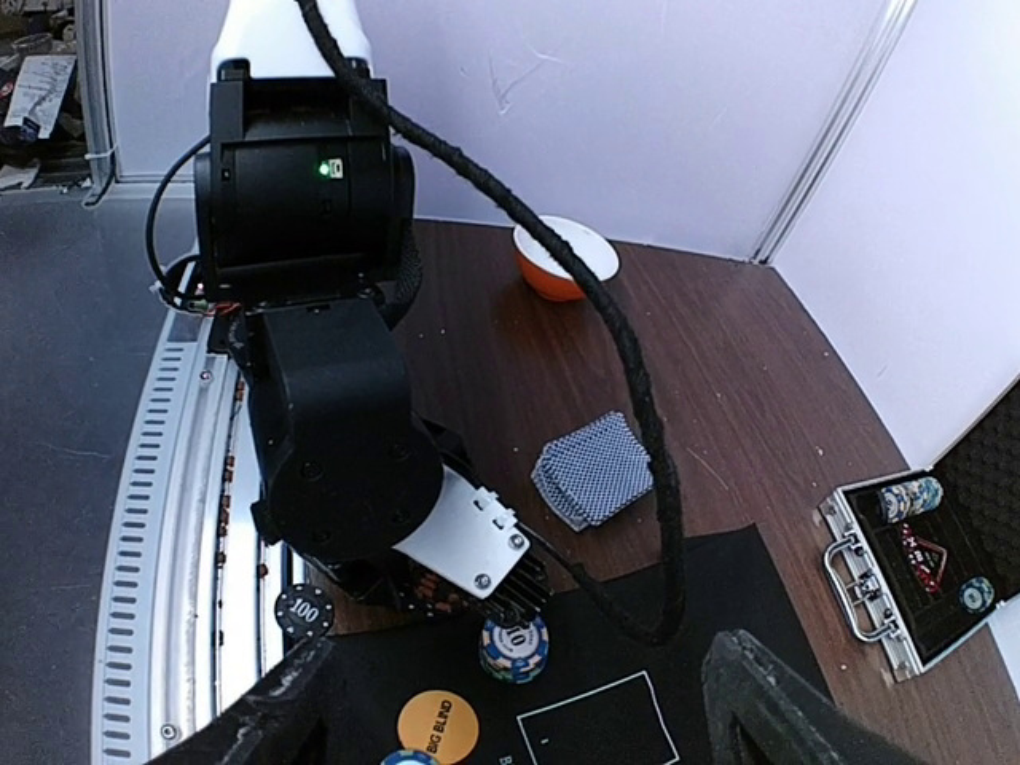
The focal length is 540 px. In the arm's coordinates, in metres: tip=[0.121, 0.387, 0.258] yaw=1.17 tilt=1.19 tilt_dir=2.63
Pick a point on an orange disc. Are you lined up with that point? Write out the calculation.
Orange disc: at (437, 724)
Going straight down, the gripper lands at: (414, 753)
Gap right in the image ≈ 0.013 m
Gap up in the image ≈ 0.021 m
Image right, in the arm's axes = (cos(yaw), sin(yaw)) = (cos(1.17), sin(1.17)) = (0.390, 0.921)
Image up, in the arm's axes = (-sin(yaw), cos(yaw)) = (-0.921, 0.390)
Move = gap right × image right + gap up × image up = 0.013 × (0.390, 0.921) + 0.021 × (-0.921, 0.390) = (-0.014, 0.020) m
Goal = tip + move = (0.121, 0.387) + (-0.014, 0.020) = (0.107, 0.407) m
Length of the move = √((-0.014)² + 0.020²) = 0.024 m
Lined up (within 0.02 m)? 0.024 ≥ 0.02, so no
